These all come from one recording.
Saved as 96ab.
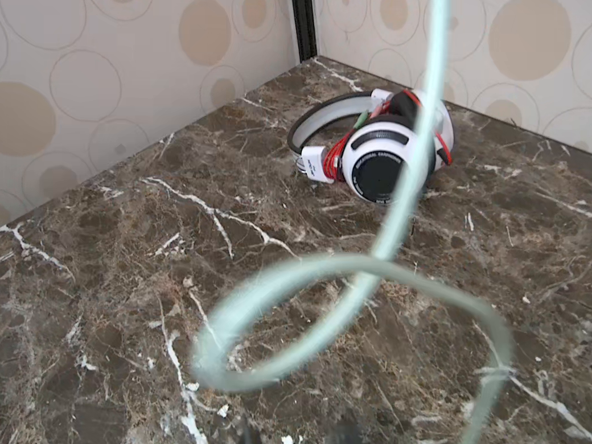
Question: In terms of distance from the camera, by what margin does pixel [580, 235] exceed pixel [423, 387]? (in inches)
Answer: around 3.1 in

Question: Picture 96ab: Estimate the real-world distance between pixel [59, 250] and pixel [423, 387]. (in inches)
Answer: around 18.4 in

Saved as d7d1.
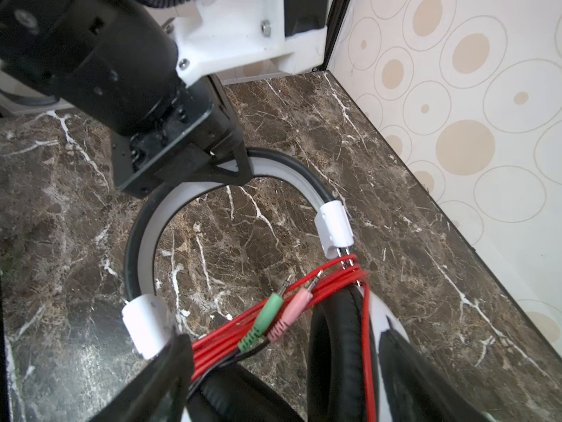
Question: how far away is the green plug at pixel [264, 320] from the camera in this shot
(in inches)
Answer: around 5.5 in

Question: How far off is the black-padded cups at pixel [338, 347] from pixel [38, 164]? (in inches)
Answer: around 19.4 in

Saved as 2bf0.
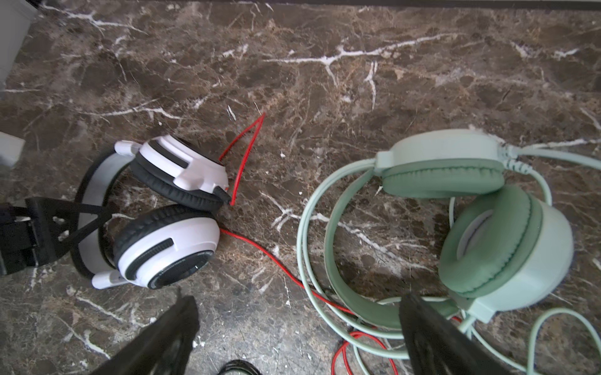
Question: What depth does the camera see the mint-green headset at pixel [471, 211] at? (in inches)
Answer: around 8.6 in

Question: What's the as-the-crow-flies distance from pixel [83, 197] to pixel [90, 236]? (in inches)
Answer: around 2.0 in

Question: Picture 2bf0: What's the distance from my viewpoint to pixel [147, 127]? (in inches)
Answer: around 13.1 in

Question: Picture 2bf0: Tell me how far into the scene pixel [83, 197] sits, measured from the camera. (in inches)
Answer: around 11.5 in

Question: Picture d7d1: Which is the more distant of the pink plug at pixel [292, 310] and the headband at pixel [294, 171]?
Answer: the headband

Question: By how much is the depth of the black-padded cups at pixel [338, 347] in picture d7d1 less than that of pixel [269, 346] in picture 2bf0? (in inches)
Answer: 4.5 in

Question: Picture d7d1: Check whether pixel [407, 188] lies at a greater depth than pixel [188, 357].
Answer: yep

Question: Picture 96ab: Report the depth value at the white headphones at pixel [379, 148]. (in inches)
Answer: around 16.1 in

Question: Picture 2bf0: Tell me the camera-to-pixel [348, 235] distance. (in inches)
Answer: around 10.3 in

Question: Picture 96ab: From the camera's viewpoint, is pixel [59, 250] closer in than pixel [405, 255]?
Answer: nope

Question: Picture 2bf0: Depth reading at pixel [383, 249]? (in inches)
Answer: around 10.0 in

